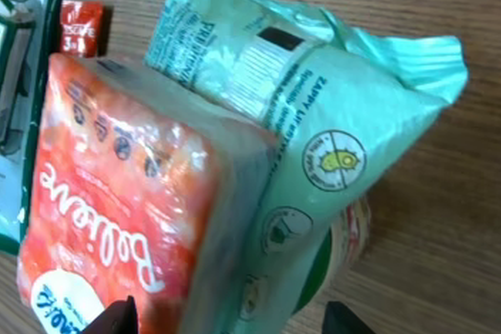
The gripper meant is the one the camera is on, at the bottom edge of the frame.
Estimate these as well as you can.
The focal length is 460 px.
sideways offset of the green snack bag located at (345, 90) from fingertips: right by 1in
